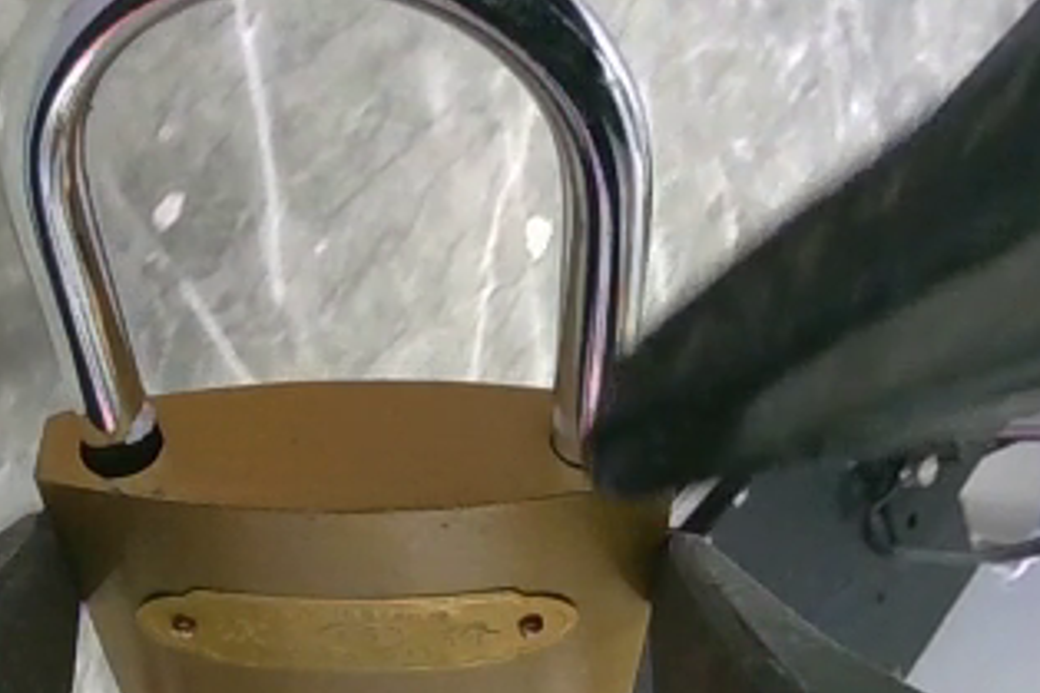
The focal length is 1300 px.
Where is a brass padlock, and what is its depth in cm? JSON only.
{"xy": [306, 558], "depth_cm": 13.6}
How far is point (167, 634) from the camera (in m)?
0.147
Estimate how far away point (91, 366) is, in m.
0.125
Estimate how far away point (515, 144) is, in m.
0.323
